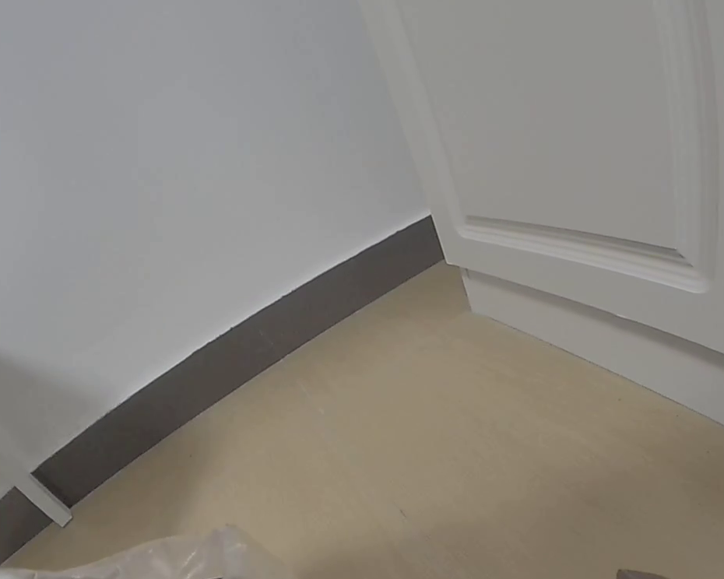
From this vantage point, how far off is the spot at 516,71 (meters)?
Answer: Approx. 0.298 meters
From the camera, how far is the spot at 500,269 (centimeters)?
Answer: Approx. 44.6 centimeters
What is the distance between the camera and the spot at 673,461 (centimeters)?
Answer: Approx. 25.1 centimeters
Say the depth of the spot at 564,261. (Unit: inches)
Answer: Approx. 13.6 inches
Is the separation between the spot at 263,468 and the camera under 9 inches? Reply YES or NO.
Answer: NO
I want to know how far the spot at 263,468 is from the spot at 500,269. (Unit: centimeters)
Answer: Approx. 37.2 centimeters
